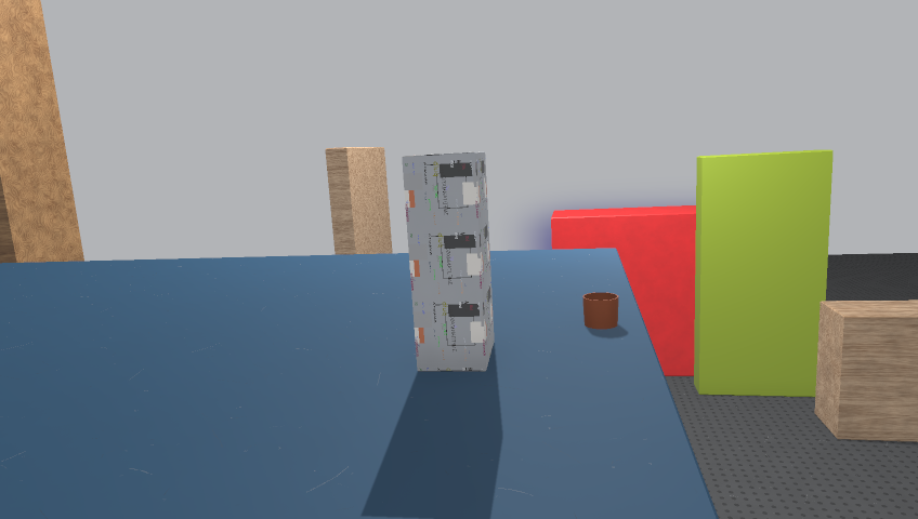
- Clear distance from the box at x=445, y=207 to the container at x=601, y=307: 104 millimeters
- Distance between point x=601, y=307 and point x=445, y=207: 218 millimeters
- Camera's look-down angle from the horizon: 10 degrees
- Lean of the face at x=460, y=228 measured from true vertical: 0 degrees
